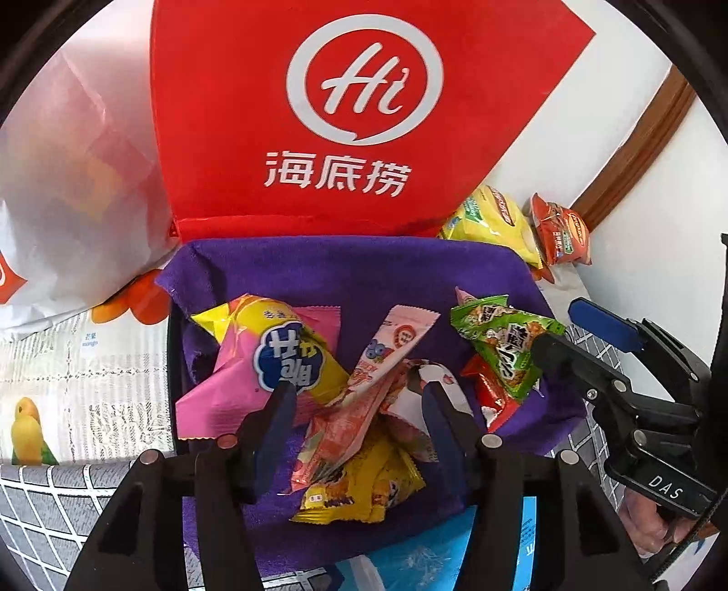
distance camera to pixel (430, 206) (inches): 8.0
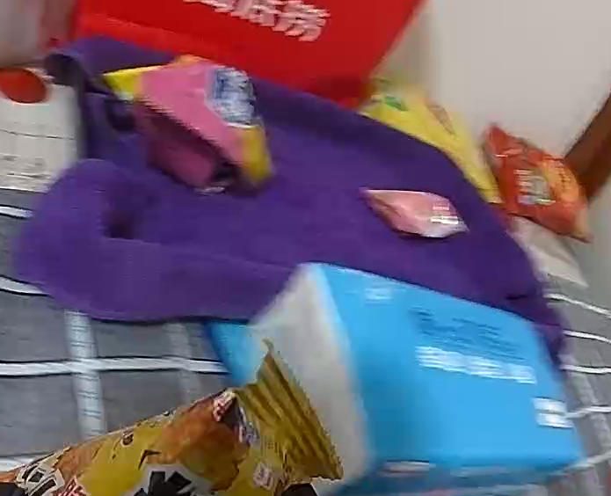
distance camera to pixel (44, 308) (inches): 7.7
